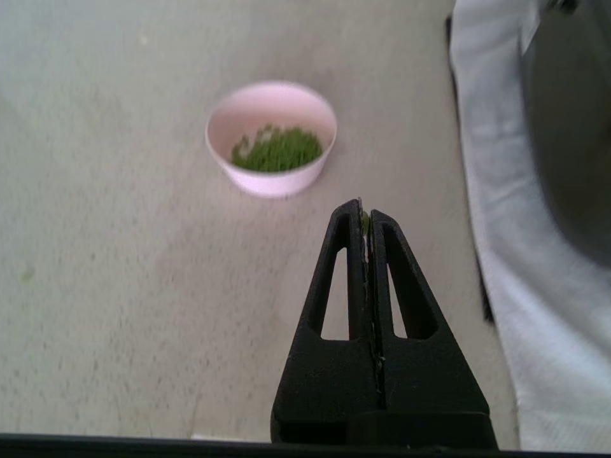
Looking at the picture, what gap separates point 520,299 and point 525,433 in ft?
0.33

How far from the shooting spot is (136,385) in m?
0.30

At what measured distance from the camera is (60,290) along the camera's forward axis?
0.34m

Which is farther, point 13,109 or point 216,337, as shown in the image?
point 13,109

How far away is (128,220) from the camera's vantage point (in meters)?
0.38

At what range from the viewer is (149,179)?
40.6 cm

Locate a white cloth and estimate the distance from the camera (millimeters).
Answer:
(548, 306), 320 millimeters

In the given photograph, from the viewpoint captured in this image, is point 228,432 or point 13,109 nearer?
point 228,432

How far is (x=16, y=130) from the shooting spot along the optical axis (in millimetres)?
440

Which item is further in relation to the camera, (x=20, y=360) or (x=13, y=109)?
(x=13, y=109)

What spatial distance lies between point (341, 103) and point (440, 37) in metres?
0.19

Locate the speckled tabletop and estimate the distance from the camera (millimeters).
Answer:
(72, 268), 354 millimeters

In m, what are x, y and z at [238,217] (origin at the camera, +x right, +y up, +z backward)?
(-0.061, 0.010, -0.383)

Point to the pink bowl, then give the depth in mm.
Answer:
(272,137), 433 mm

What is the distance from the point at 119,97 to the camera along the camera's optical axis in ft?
1.54

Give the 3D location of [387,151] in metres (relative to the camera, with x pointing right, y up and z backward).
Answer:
(0.086, 0.081, -0.433)

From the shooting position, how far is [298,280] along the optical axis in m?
0.35

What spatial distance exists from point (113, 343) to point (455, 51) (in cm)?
48.8

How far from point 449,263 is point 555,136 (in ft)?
0.43

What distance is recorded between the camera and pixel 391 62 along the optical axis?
518mm
